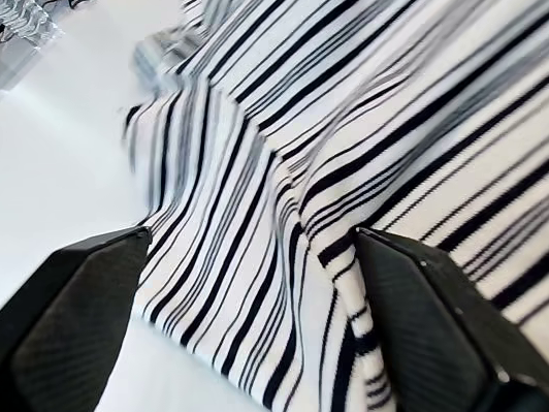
Question: Where along the depth axis is point <186, 156>, counting from the camera in m? No need to be exact. Tell me briefly.
Answer: The camera is separated from point <186, 156> by 0.16 metres.

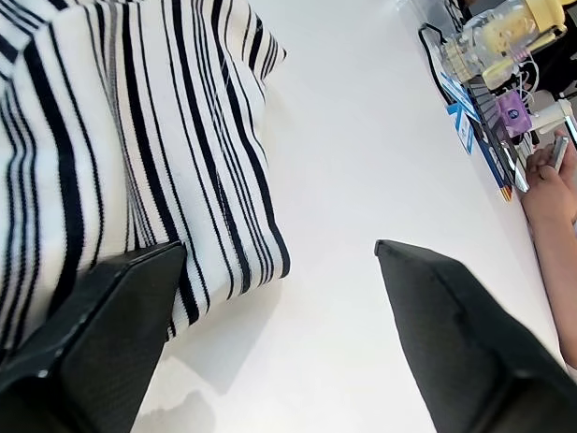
Question: Where along the depth axis is point <192, 190>, counting from the camera in m? No need to be exact. Tell me briefly.
Answer: The camera is separated from point <192, 190> by 0.11 metres.

